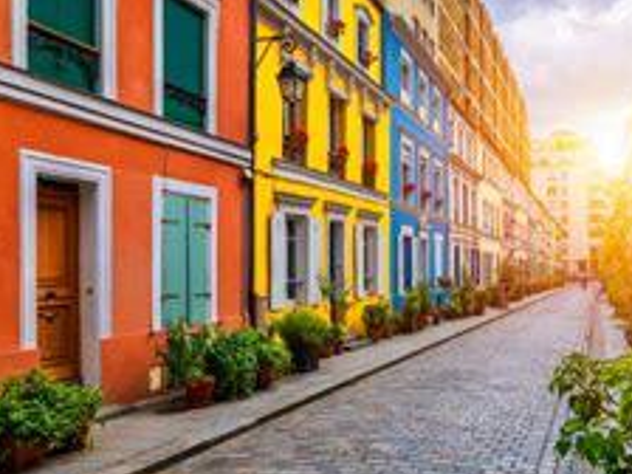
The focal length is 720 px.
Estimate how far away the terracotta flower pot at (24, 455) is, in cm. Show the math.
Edge pixels: (5, 452), (49, 452)
Physical span ~ 38.0 cm
Span in the image = 49 - 5 = 44 px
Depth = focal length * physical span / span in the image = 720 * 38.0 / 44 = 621.8 cm
